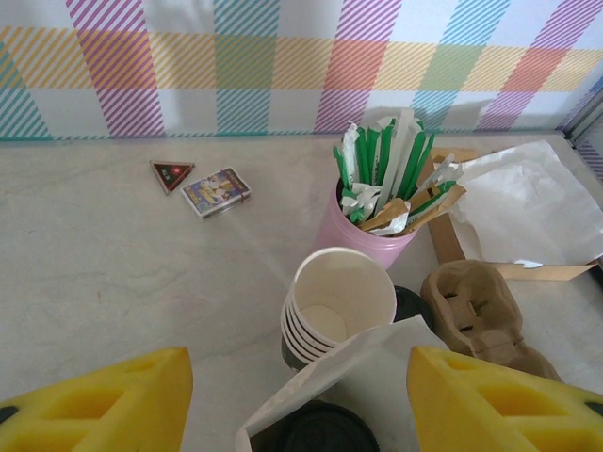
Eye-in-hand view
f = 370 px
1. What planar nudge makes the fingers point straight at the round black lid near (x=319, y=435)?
Right by 0.017m, down by 0.192m.
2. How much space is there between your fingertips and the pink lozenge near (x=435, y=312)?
No pink lozenge in view, so I can't say.
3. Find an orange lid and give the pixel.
This photo doesn't show any orange lid.
